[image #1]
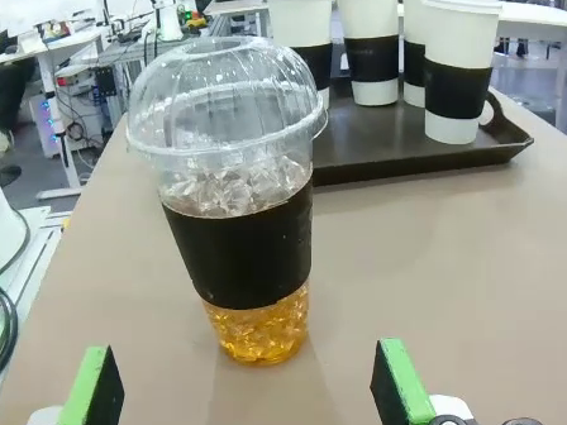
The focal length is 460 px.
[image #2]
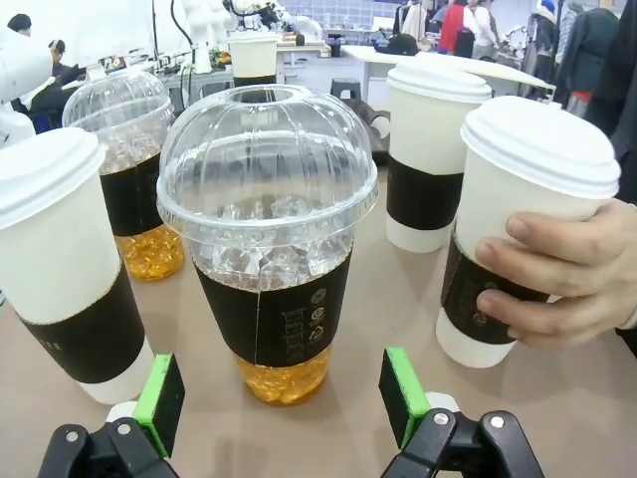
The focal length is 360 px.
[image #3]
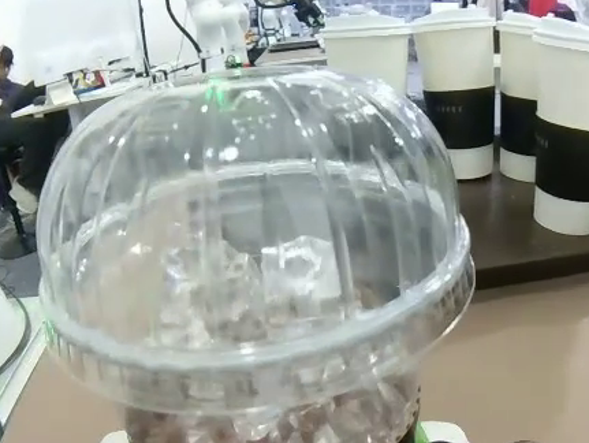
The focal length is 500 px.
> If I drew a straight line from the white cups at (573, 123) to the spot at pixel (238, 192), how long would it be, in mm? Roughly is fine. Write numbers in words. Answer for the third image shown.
Three hundred twenty-seven millimetres
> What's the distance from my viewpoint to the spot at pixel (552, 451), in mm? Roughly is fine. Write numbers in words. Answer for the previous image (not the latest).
One hundred seventy-two millimetres
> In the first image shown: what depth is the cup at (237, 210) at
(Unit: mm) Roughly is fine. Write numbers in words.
One hundred ninety millimetres
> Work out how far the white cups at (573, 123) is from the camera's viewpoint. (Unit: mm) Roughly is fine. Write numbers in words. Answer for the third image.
Three hundred twenty-three millimetres
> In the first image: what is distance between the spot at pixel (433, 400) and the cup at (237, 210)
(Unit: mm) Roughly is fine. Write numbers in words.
One hundred ten millimetres
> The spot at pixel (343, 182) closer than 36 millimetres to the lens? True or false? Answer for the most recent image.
False
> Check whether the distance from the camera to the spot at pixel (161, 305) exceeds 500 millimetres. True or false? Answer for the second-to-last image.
False
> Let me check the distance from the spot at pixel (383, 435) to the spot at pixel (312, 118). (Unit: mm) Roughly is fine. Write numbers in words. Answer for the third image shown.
Sixty-three millimetres
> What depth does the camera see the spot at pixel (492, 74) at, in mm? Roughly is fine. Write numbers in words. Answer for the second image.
One thousand six hundred sixty-five millimetres
